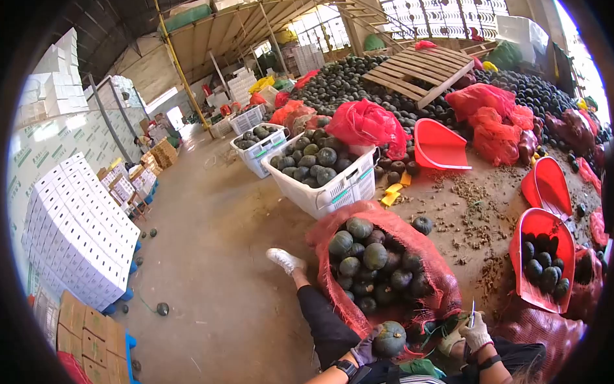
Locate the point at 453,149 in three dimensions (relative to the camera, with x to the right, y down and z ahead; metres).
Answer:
(0.939, -0.271, 1.014)

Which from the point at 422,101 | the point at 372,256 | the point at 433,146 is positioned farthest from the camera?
the point at 422,101

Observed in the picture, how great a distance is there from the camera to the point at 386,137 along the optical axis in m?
0.950

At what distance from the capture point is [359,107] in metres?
1.003

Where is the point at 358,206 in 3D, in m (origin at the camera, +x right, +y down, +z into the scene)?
(0.232, 0.067, 0.885)

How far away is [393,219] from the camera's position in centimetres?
83.0

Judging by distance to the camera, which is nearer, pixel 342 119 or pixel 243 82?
pixel 342 119

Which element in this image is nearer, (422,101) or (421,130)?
(421,130)

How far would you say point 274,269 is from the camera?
1.046 metres

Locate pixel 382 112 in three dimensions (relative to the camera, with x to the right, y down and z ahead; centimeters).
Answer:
(41.1, -43.7, 98.3)

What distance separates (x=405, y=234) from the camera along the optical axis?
2.482 ft

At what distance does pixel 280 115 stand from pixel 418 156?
1.465 m

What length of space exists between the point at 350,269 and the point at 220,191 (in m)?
1.476

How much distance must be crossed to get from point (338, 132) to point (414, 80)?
4.806ft

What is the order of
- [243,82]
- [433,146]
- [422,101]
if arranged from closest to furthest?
[433,146] → [422,101] → [243,82]

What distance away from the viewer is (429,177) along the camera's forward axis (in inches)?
43.79

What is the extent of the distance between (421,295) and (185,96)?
27.592 feet

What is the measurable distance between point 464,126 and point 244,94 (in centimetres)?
440.3

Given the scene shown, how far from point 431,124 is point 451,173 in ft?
1.126

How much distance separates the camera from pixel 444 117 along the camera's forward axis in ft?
4.466

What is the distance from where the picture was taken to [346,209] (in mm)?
912

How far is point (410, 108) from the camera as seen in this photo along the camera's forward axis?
157.4 cm
